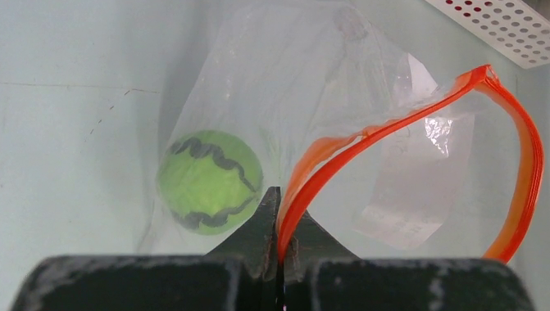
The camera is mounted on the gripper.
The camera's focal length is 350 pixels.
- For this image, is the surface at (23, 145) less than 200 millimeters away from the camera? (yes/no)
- No.
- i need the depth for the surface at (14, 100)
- Roughly 299 millimeters.
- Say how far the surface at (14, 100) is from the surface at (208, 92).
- Roughly 161 millimeters.
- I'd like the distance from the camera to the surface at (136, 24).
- Roughly 332 millimeters.
